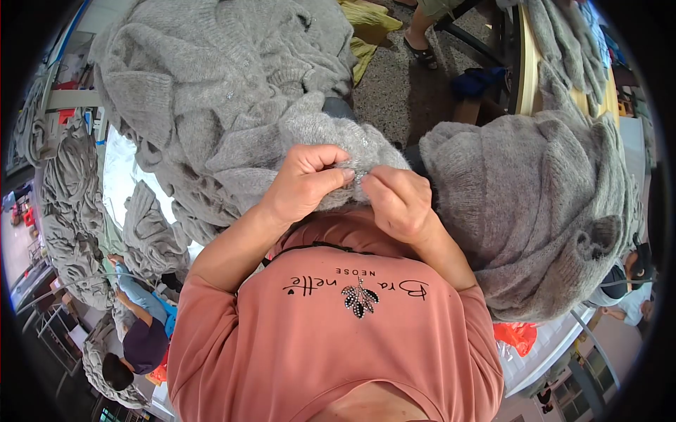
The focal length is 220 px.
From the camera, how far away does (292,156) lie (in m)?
0.20

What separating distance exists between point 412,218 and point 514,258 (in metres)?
0.23

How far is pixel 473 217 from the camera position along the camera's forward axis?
0.965 ft

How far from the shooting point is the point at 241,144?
13.66 inches

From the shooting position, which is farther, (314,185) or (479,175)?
(479,175)

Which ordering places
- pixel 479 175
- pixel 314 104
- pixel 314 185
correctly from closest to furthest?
1. pixel 314 185
2. pixel 479 175
3. pixel 314 104

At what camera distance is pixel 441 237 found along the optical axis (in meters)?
0.26

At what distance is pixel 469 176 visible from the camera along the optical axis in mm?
286

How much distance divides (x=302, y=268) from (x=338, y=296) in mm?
49

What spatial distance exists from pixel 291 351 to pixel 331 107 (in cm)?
44.9

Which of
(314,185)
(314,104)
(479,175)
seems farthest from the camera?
(314,104)

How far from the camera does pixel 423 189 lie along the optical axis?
20.4 cm

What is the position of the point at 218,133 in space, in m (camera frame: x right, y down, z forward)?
(-0.242, -0.173, 0.384)

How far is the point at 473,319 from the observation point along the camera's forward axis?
0.22m

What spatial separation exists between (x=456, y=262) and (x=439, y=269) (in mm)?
36

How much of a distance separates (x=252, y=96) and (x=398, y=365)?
454 millimetres

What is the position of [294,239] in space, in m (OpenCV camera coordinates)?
(-0.062, 0.037, 0.341)

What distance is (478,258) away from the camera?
33.0cm

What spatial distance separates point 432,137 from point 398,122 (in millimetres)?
567

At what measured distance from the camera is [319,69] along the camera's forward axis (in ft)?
1.45

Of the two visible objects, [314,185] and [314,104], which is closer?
[314,185]

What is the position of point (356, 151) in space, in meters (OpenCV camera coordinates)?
(0.029, -0.083, 0.268)
